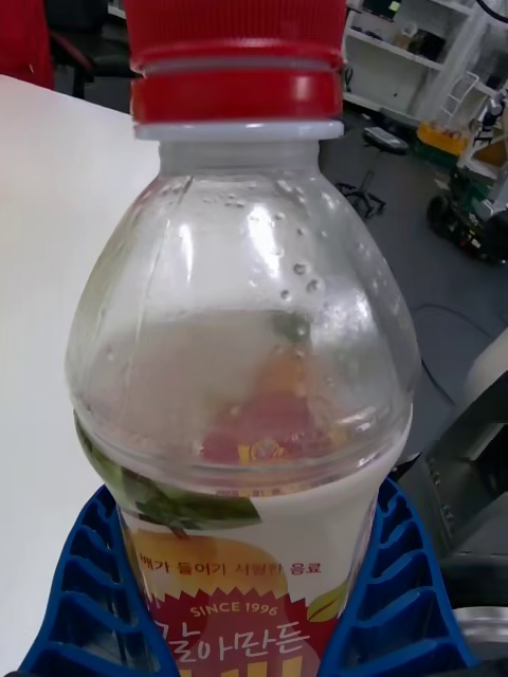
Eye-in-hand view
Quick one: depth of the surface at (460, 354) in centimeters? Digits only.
204.0
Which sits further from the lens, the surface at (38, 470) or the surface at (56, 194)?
surface at (56, 194)
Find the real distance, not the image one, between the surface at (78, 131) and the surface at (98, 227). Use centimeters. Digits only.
27.8
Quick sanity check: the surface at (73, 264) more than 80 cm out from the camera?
nope
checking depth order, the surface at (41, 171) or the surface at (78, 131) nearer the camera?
surface at (41, 171)
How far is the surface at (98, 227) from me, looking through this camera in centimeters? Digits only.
46.8
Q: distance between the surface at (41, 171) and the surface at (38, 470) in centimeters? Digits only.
41.5
